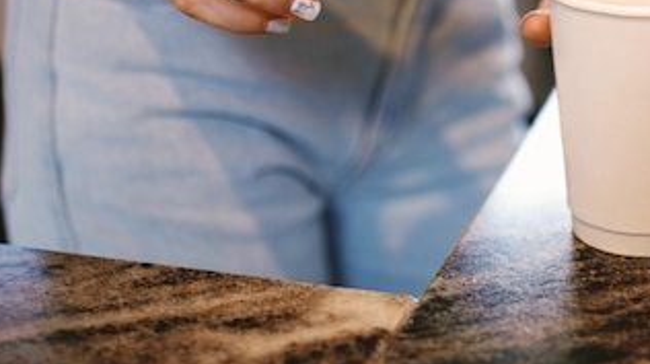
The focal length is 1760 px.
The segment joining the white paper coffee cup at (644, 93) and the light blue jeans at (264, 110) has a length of 11.9 in.
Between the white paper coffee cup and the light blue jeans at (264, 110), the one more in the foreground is the white paper coffee cup.
